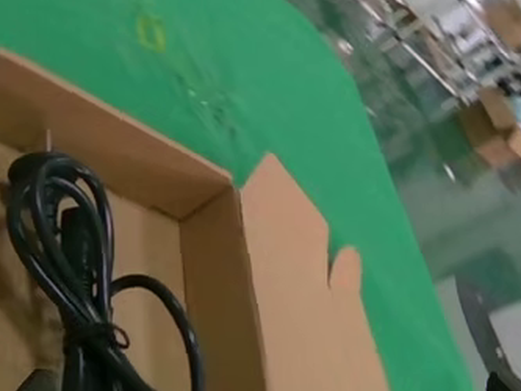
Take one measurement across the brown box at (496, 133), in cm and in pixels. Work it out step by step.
Real size ~ 58.1 cm
Edges: (477, 104), (515, 161)
Size in pixels = sqrt((515 - 477)**2 + (161 - 104)**2) = 69 px
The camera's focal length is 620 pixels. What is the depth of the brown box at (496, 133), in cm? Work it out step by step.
Depth = focal length * real size / size in pixels = 620 * 58.1 / 69 = 522.1 cm
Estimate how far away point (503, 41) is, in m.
4.842
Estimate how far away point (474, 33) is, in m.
5.164
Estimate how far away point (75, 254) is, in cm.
30.2
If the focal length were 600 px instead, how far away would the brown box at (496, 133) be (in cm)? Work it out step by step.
Depth = focal length * real size / size in pixels = 600 * 58.1 / 69 = 505.2 cm
